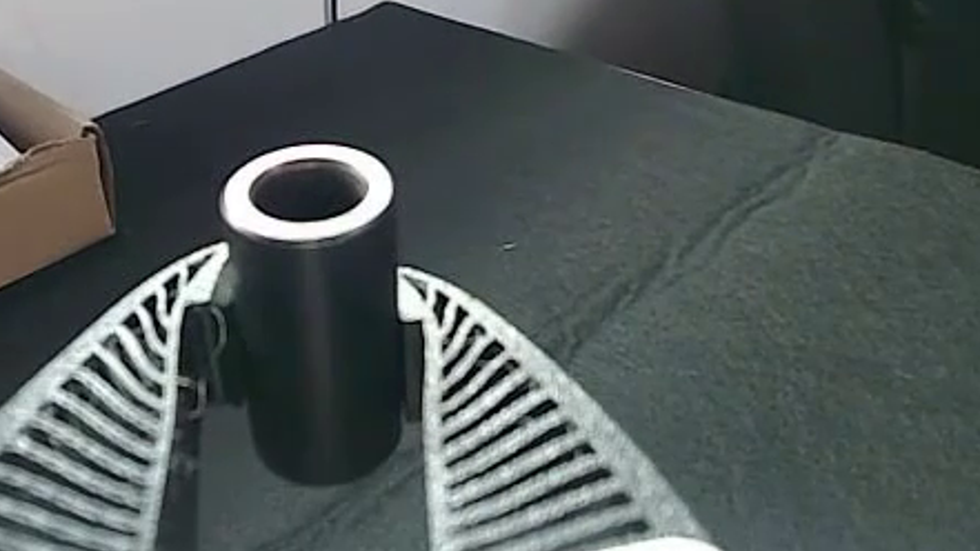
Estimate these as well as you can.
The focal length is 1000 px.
Q1. Measure longest side of the upright sleeve.
a) 3.6 inches b) 1.7 inches c) 2.5 inches
A1. b) 1.7 inches

Q2. Would you mind estimating how wide the upright sleeve is?
A2. 0.9 inches

Q3. How far away from the viewer does the upright sleeve sit?
a) 10.2 inches b) 6.9 inches c) 4.6 inches d) 3.1 inches
A3. c) 4.6 inches

